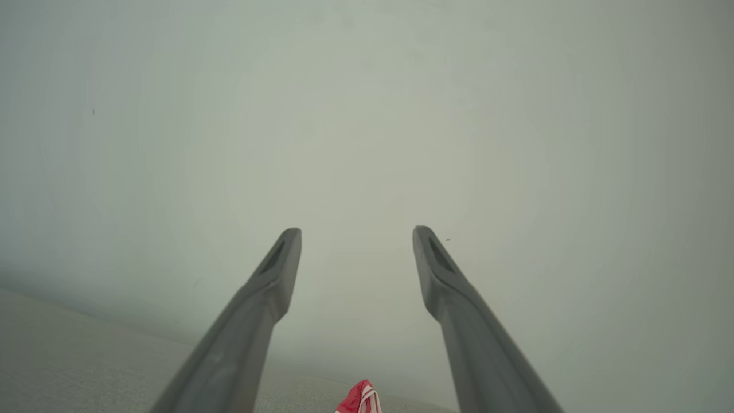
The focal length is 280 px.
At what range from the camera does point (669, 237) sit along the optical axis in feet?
1.443

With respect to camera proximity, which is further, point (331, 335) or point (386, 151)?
point (331, 335)

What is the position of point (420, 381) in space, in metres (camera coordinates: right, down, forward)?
(0.102, 0.296, 0.540)

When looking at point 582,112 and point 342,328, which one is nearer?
point 582,112

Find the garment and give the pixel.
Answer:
[358, 401]

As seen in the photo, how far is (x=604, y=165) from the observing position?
0.411m

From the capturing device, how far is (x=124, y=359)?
31.4 cm

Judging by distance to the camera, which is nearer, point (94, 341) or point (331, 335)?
point (94, 341)

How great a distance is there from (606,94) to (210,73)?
22.73 inches

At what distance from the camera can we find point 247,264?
490 millimetres

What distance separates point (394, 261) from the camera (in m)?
0.479

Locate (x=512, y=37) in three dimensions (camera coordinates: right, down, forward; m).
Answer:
(0.201, -0.267, 0.379)

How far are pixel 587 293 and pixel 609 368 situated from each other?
0.601ft

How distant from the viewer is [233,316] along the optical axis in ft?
0.228

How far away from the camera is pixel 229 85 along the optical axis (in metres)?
0.411

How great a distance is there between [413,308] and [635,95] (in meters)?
0.468

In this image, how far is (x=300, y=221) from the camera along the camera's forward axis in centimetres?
46.6

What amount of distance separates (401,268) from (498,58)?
0.347 m
